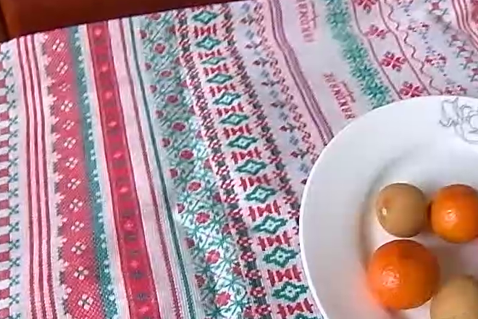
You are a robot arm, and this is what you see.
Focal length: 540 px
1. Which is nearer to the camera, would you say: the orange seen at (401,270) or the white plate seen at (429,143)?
The orange
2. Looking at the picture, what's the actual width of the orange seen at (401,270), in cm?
3.2 centimetres
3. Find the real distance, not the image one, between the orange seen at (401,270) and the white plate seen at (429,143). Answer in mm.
105 millimetres
